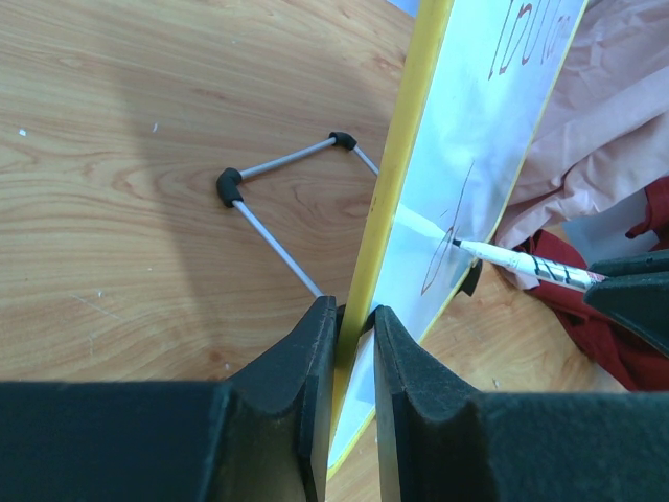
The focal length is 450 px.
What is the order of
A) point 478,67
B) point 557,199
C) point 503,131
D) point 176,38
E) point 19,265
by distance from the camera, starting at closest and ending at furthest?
point 478,67 < point 19,265 < point 503,131 < point 176,38 < point 557,199

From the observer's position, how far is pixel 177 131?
25.7 cm

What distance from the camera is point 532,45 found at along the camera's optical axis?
0.20 meters

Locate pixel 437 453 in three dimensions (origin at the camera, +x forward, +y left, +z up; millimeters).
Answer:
(47, -11, -22)

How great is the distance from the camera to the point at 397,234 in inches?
4.90

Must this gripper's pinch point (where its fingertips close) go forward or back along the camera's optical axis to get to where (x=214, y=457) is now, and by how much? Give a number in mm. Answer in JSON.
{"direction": "back", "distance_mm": 115}

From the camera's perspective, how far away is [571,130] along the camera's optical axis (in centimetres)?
41.9

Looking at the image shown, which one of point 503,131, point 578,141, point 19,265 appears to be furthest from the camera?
point 578,141

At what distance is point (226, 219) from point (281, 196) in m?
0.05

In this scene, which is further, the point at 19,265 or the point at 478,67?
the point at 19,265

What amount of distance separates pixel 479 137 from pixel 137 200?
159mm

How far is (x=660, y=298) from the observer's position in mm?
190

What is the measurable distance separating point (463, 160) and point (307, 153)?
18.0cm

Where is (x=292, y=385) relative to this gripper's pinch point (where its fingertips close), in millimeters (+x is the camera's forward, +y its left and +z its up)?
(-70, 14, -3)

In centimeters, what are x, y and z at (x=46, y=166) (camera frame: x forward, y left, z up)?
(19.8, 12.3, 3.6)

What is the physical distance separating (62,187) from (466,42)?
17.5 cm

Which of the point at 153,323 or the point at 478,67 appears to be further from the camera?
the point at 153,323

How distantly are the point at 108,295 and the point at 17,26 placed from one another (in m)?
0.14

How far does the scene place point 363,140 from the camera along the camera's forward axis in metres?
0.40

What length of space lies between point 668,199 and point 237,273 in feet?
2.17

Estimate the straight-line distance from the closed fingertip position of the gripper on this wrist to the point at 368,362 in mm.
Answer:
20

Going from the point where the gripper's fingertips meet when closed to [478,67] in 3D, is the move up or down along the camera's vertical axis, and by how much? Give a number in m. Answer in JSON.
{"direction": "up", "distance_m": 0.074}

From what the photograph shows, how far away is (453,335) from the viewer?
0.35 metres

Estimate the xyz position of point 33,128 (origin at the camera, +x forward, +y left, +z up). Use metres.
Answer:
(0.203, 0.131, 0.054)

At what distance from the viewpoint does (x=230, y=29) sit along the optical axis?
33.8 cm

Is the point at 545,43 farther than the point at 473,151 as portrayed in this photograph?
Yes

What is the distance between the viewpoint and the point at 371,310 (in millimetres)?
132
